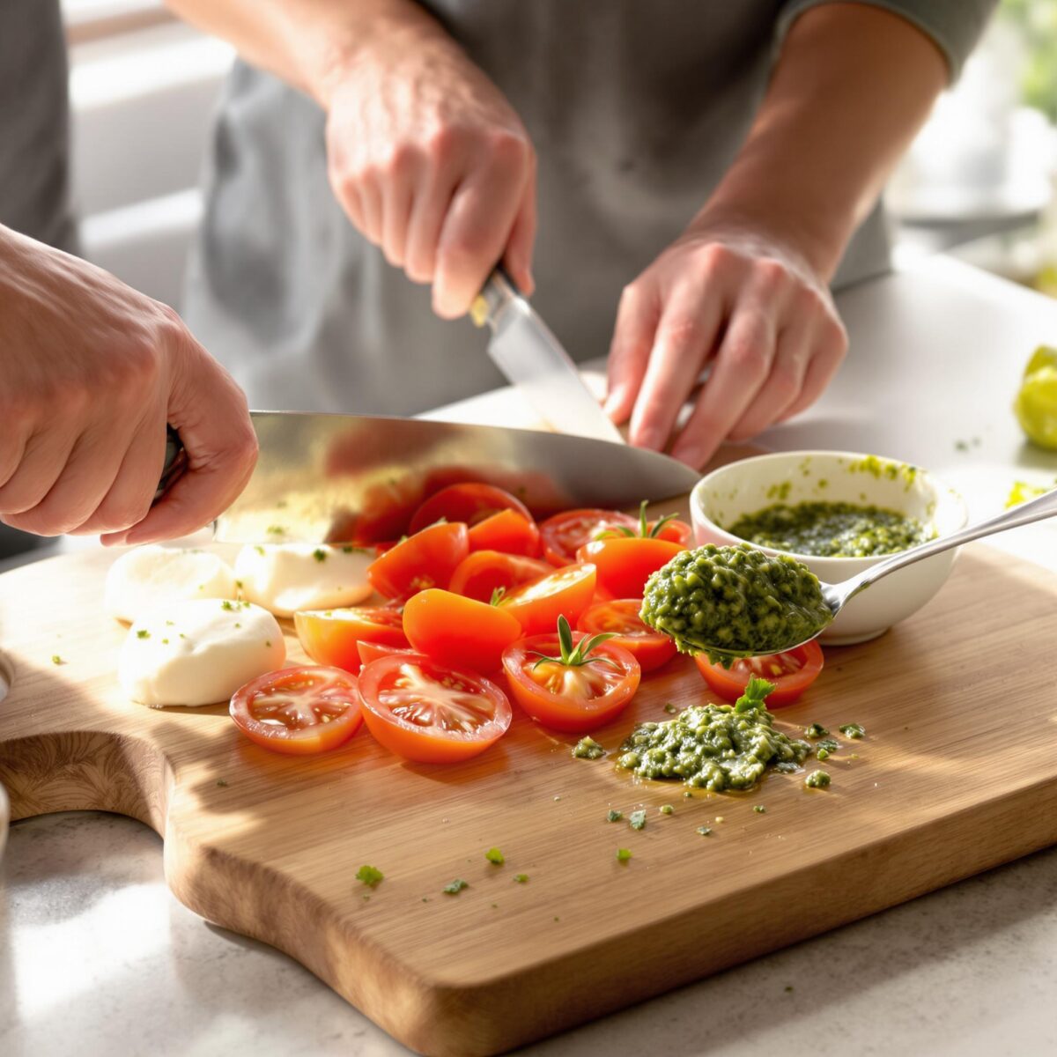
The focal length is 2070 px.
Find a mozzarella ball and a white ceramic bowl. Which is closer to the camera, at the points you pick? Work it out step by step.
Mozzarella ball: at (197, 651), depth ~ 73.7 cm
White ceramic bowl: at (838, 487), depth ~ 82.7 cm
Depths: 73.7 < 82.7
Closer to the camera: mozzarella ball
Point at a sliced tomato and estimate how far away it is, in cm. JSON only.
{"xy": [432, 708], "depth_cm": 71.6}
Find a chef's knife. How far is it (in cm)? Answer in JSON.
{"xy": [416, 466], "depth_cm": 83.8}
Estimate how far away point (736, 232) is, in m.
0.929
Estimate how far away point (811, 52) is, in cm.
98.7
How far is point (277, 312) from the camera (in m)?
1.122
